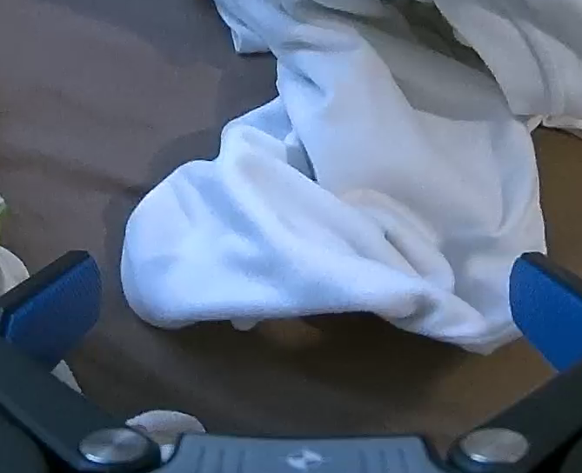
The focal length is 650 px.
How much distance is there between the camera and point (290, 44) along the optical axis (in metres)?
0.284

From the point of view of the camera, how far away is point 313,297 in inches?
9.12

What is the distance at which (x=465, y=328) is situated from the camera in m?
0.241

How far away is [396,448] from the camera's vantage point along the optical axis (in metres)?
0.068

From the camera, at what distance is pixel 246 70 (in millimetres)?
341

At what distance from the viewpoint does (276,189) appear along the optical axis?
0.249 meters

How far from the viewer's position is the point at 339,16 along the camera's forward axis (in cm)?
27.6

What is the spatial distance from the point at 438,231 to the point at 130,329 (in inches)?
5.27

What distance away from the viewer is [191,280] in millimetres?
249

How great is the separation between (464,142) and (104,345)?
0.578ft

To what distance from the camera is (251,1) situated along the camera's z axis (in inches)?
11.68

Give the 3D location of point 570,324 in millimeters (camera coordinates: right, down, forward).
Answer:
(55, 19, 121)

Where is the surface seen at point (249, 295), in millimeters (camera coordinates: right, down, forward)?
(-15, 22, 239)

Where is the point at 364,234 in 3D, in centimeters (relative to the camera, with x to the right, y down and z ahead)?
(2.8, -0.1, 24.4)

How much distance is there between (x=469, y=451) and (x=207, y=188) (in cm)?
20.4
